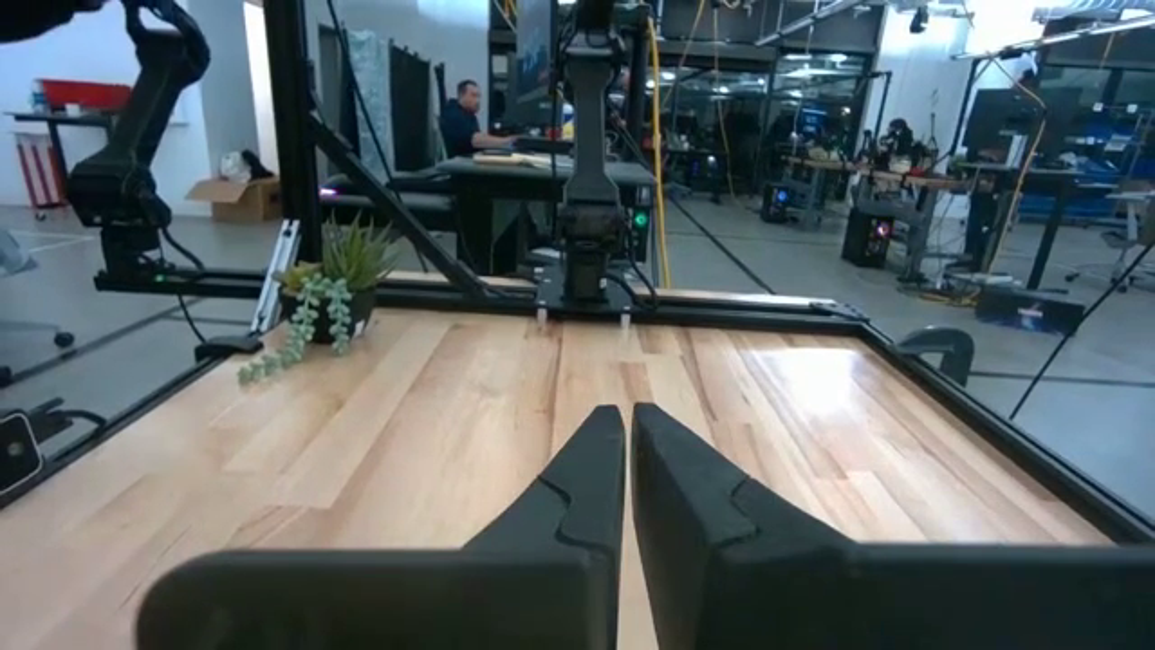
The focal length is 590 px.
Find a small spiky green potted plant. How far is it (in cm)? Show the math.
Location: (327, 289)
Edges: (282, 290), (362, 328)
Size in pixels = sqrt((362 - 282)^2 + (328 - 290)^2) = 89 px
True size: about 8.9 cm
Depth = focal length * true size / size in pixels = 590 * 8.9 / 89 = 59.0 cm
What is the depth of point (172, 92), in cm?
75.5
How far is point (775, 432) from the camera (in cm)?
51.1
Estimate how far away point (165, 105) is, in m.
0.749
